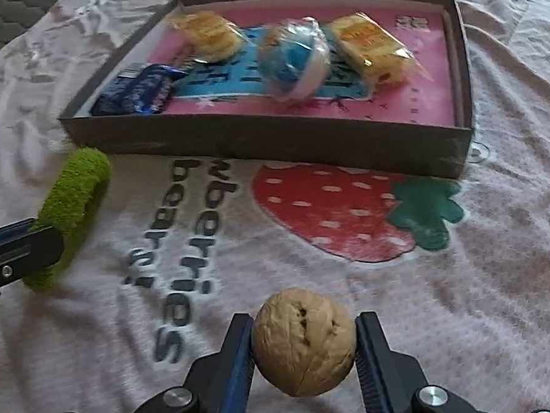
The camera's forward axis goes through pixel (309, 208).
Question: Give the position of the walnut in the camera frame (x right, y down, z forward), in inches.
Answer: (0.0, 1.1, 3.8)

